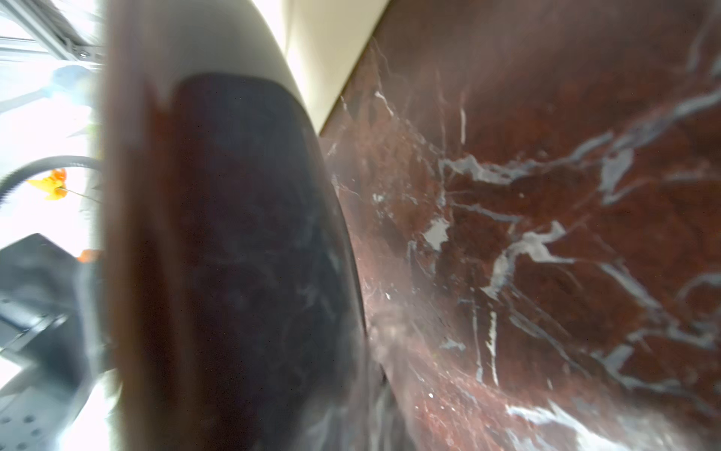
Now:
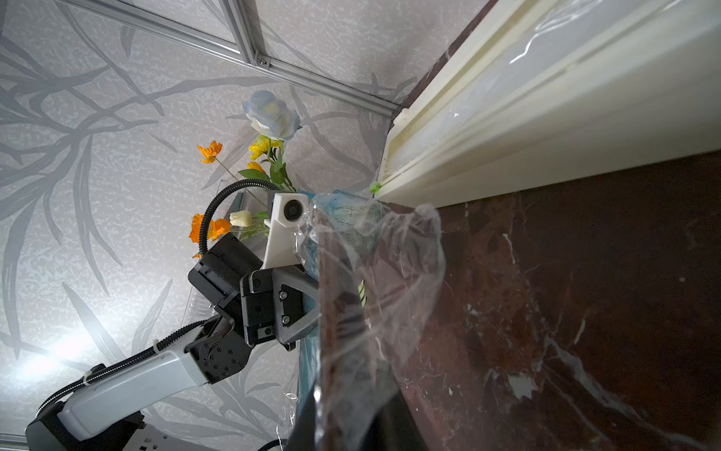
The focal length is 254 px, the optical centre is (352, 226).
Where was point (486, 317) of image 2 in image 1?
[390, 192]
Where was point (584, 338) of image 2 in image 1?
[469, 129]
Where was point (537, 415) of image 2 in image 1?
[457, 252]
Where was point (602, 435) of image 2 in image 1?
[515, 217]
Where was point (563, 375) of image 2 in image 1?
[464, 187]
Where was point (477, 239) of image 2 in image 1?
[360, 122]
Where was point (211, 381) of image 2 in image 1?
moved
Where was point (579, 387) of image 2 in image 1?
[481, 185]
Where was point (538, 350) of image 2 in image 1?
[437, 182]
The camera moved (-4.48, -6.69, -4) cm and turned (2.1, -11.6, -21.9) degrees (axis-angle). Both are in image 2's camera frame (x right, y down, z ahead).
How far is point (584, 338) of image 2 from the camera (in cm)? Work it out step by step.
Same point in image 1: (469, 129)
Lens distortion: small, but non-square pixels can throw off triangulation
Estimated depth ≈ 13.8 cm
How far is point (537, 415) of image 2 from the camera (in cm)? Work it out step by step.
Same point in image 1: (457, 252)
Lens distortion: small, but non-square pixels can throw off triangulation
Estimated depth ≈ 15.2 cm
